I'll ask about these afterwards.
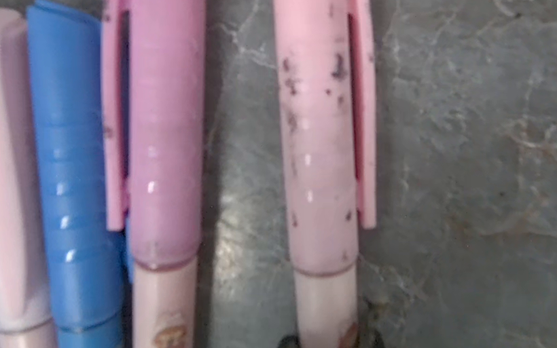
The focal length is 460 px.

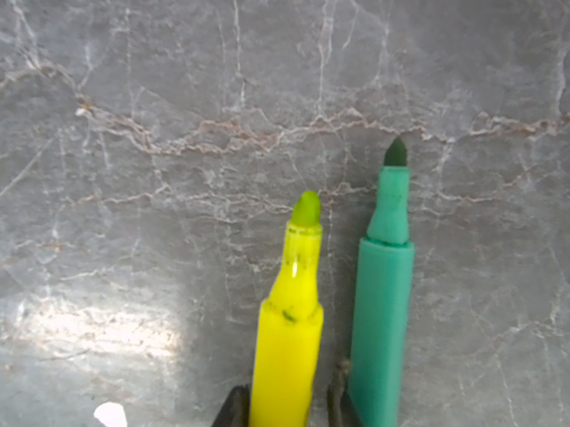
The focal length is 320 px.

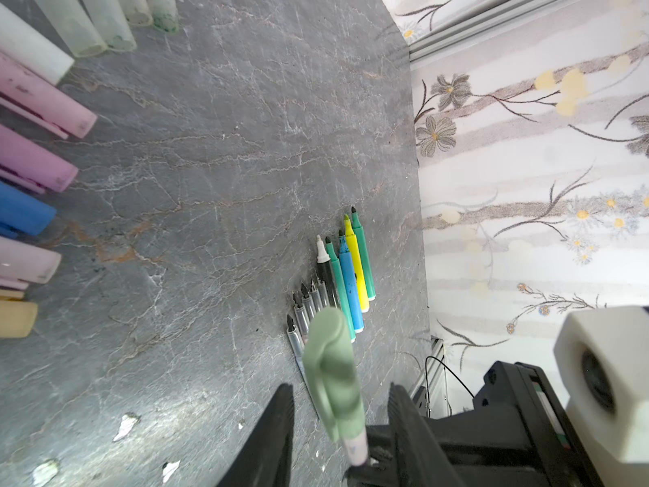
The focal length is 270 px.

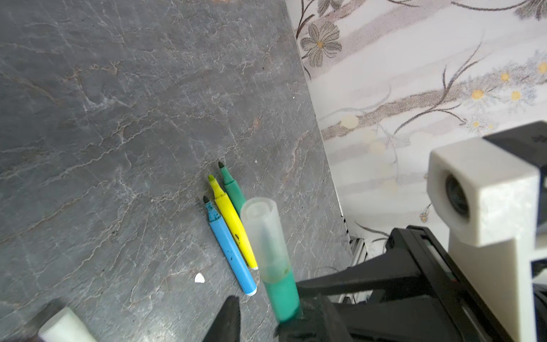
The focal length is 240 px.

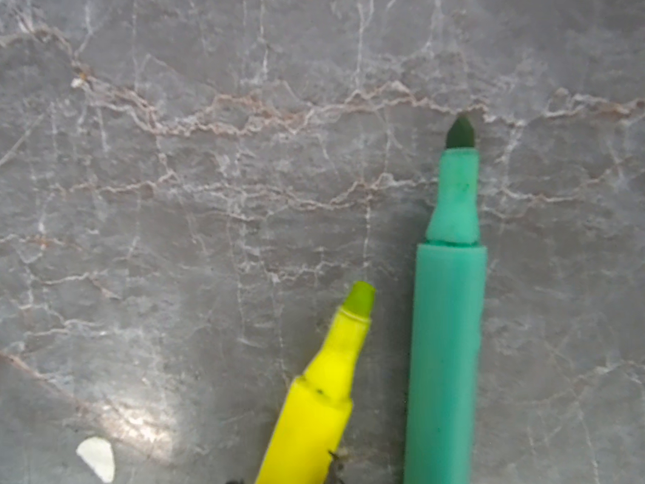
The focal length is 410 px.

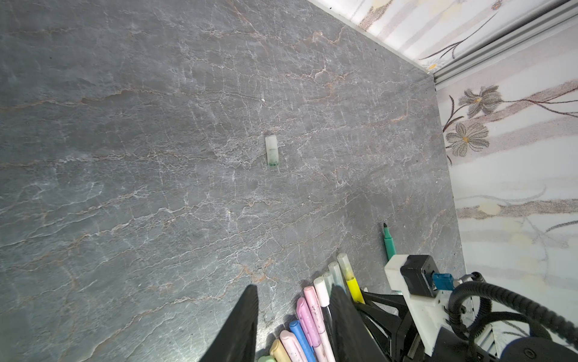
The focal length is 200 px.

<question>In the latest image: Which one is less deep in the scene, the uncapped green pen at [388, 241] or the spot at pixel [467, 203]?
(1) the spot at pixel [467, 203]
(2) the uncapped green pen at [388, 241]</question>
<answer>2</answer>
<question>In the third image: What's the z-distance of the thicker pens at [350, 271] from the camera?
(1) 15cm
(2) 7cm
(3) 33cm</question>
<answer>3</answer>
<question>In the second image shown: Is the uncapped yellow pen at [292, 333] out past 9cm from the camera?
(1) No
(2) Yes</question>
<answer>1</answer>
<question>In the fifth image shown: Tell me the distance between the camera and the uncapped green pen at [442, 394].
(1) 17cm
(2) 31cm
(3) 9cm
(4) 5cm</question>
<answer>3</answer>
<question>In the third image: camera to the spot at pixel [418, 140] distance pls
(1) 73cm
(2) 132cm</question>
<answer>1</answer>
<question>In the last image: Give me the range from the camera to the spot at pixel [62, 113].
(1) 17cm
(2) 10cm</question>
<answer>1</answer>
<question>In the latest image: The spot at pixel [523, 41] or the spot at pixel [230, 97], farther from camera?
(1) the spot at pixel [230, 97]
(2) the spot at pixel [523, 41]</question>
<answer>2</answer>
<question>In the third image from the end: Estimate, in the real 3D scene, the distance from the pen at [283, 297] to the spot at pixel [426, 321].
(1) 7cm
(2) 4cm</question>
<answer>1</answer>
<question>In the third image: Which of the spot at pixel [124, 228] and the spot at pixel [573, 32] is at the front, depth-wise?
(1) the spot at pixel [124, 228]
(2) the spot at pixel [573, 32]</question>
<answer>1</answer>
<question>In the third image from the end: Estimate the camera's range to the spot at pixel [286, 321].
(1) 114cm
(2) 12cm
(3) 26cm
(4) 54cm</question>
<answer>2</answer>
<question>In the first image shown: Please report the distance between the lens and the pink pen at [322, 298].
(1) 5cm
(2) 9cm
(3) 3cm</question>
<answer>2</answer>
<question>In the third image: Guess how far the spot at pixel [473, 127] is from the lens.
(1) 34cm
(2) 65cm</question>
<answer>2</answer>
